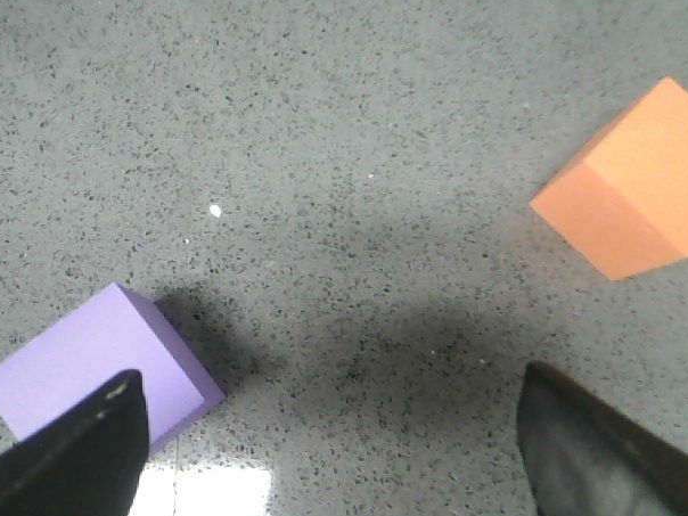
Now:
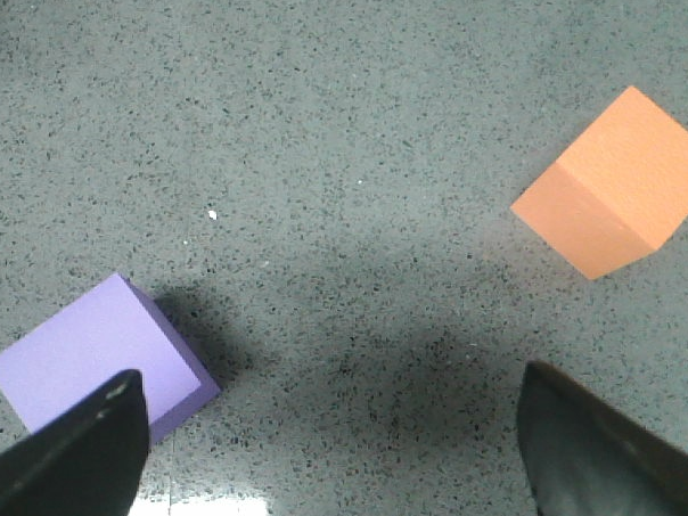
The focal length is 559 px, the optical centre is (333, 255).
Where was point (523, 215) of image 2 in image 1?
[543, 212]
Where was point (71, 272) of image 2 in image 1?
[67, 273]
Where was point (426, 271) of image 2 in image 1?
[439, 271]
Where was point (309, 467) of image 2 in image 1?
[316, 475]
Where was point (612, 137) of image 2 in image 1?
[643, 134]
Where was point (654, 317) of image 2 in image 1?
[677, 319]
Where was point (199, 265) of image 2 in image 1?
[202, 266]
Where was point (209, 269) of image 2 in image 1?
[212, 269]
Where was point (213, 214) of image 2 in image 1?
[216, 211]
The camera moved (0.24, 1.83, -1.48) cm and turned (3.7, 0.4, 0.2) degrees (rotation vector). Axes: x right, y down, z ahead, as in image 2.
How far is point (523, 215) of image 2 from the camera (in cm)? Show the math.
Same point in image 1: (543, 212)
Lens distortion: small
Without the rotation = (543, 212) rotated by (-3.7, -0.4, -0.2) degrees = (538, 248)
Parallax in y = 248 − 215 = 33 px
Pixels from centre = 248 − 255 = -7 px
Depth = (focal length × move down − pixels from centre × move ahead) ÷ parallax = (559 × 1.83 − (-7) × (-1.48)) ÷ 33 = (1022.97 − 10.36) ÷ 33 = 1012.61 ÷ 33 = 30.7 cm
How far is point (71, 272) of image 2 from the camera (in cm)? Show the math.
Same point in image 1: (67, 273)
Lens distortion: small
Without the rotation = (67, 273) rotated by (-3.7, -0.4, -0.2) degrees = (61, 310)
Parallax in y = 310 − 272 = 38 px
Pixels from centre = 310 − 255 = 55 px
Depth = (focal length × move down − pixels from centre × move ahead) ÷ parallax = (559 × 1.83 − 55 × (-1.48)) ÷ 38 = (1022.97 − (-81.4)) ÷ 38 = 1104.37 ÷ 38 = 29.1 cm
